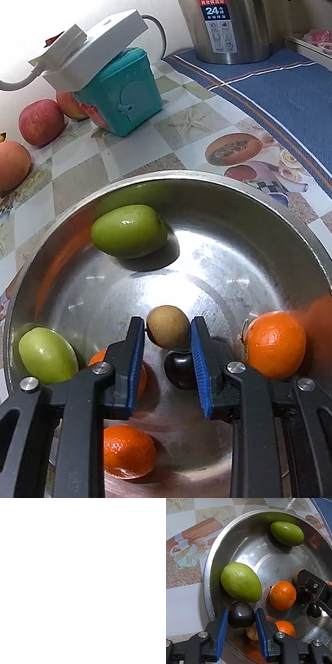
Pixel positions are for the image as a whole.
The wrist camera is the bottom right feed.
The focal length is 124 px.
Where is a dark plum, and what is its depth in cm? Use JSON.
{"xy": [241, 617], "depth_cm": 11.2}
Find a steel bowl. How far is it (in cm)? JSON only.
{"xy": [218, 549], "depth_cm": 13.4}
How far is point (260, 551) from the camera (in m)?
0.179
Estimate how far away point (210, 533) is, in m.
0.169
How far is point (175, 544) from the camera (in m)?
0.155
